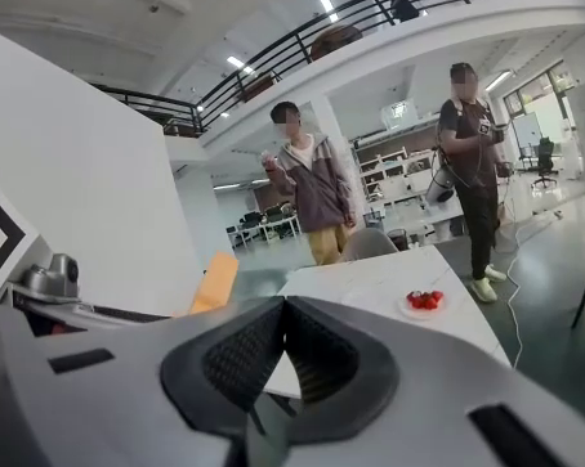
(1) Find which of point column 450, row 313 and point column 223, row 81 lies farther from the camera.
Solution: Point column 223, row 81.
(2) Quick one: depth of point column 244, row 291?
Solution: 3.0 m.
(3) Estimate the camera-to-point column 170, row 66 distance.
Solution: 3.1 m.
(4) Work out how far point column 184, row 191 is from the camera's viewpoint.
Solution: 4.2 m.
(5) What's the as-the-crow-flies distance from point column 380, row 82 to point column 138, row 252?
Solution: 3.8 m.
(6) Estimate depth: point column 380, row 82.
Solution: 2.5 m.
